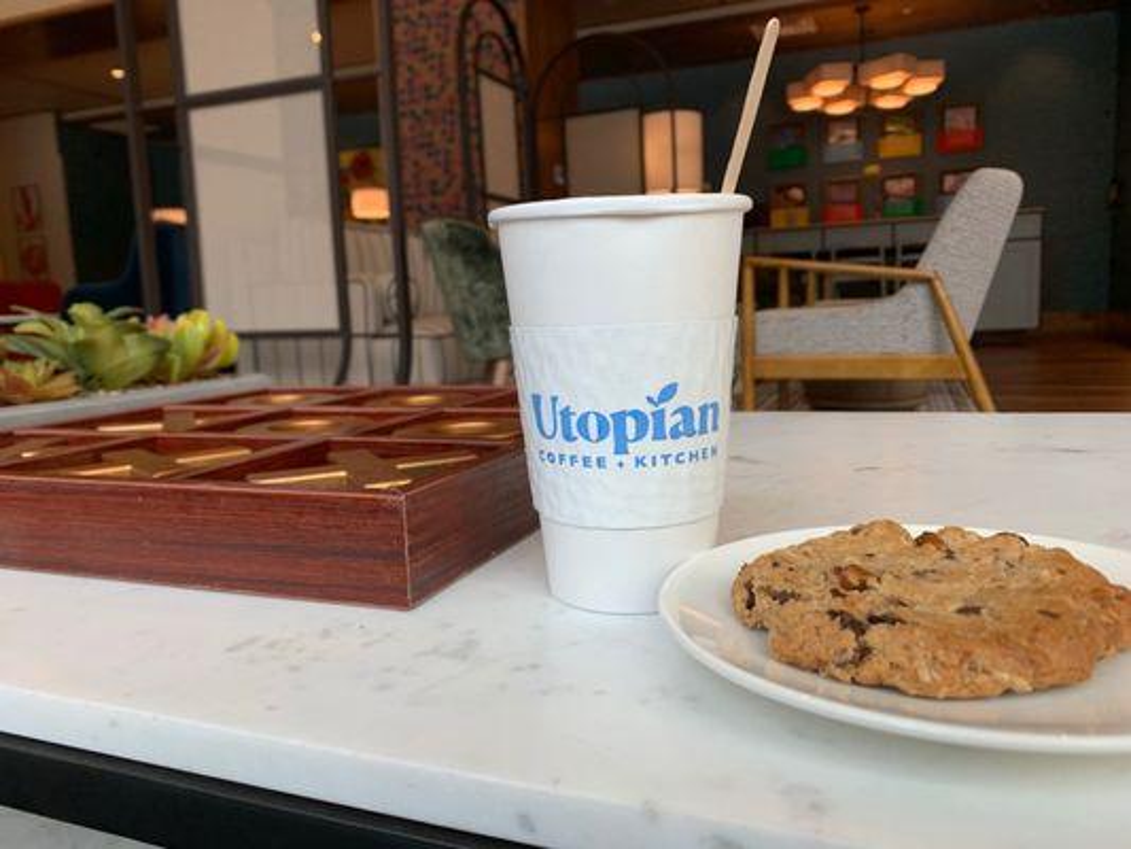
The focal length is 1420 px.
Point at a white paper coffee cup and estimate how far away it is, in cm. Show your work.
Location: (622, 383)
Edge pixels: (622, 612), (627, 196)
Span in the image = sqrt((627 - 622)**2 + (612 - 196)**2) = 416 px
Real span ~ 13.8 cm
Depth = focal length * real span / span in the image = 1420 * 13.8 / 416 = 47.1 cm
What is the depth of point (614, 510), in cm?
47.6
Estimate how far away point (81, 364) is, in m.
0.691
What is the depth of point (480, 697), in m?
0.453
